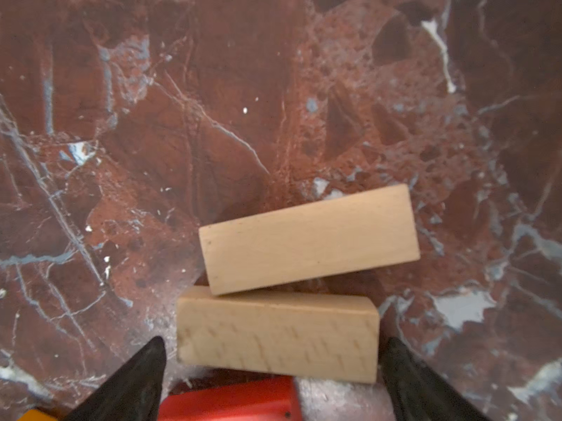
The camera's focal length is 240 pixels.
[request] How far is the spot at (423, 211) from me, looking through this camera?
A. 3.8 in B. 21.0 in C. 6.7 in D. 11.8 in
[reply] A.
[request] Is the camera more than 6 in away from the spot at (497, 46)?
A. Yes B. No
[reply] B.
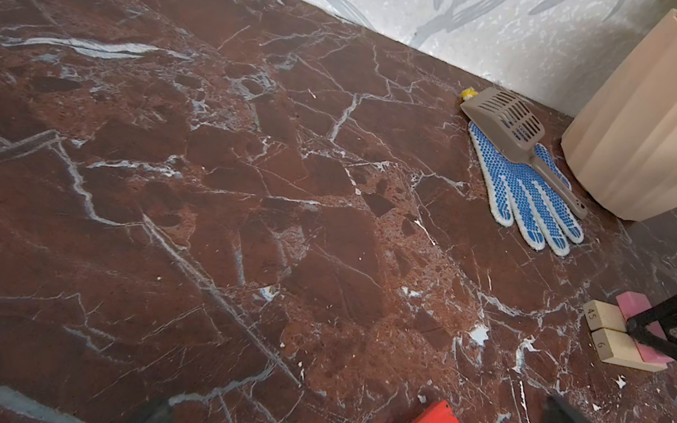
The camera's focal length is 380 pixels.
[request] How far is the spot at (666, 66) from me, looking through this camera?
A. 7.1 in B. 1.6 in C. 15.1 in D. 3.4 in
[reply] C.
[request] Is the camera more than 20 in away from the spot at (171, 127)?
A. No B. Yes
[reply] A.
